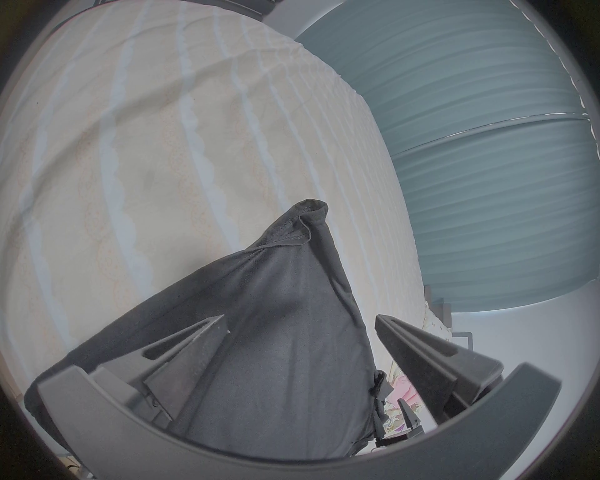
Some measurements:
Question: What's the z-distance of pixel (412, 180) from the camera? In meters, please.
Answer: 1.117 meters.

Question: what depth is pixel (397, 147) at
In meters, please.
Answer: The camera is 1.056 meters from pixel (397, 147).

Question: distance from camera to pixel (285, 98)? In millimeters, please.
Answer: Around 220 millimeters.

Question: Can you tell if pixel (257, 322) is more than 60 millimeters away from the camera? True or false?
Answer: True.

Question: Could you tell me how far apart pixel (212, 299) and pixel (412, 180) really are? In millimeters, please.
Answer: Best guess: 1507 millimeters.

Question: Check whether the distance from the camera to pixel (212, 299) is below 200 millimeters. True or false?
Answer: True.

